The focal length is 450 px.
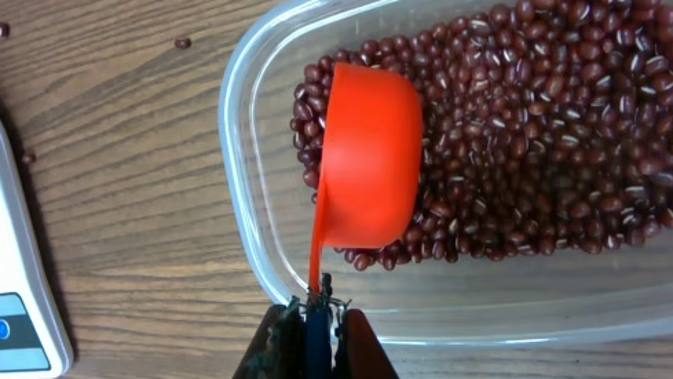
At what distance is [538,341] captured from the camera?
0.202 metres

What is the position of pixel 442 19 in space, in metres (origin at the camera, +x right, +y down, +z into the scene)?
(0.039, -0.063, 0.164)

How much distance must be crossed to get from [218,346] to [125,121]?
137 mm

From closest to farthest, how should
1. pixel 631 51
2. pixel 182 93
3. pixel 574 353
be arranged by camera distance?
pixel 631 51
pixel 574 353
pixel 182 93

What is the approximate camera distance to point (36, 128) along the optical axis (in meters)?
0.268

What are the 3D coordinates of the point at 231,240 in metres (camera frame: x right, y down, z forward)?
(-0.056, 0.027, 0.241)

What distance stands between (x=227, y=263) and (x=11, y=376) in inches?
7.15

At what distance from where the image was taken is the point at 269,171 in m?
0.227

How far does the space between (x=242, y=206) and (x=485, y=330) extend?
0.130 meters

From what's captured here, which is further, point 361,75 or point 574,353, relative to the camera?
point 574,353

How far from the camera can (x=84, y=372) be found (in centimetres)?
29.2

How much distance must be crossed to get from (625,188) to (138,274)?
0.814 feet

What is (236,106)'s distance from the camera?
0.145 metres

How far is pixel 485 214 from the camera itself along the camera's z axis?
0.565 ft

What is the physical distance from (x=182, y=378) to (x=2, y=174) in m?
0.161

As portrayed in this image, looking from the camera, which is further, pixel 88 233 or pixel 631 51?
pixel 88 233

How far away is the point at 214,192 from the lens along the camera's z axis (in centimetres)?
23.9

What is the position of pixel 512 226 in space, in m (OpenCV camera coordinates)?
(0.066, 0.014, 0.169)

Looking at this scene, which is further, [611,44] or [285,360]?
[611,44]

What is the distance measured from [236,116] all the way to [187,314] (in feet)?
0.516

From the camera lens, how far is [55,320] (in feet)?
0.916

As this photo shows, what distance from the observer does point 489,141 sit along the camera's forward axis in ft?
0.553

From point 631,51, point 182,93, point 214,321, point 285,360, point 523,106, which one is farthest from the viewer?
point 214,321
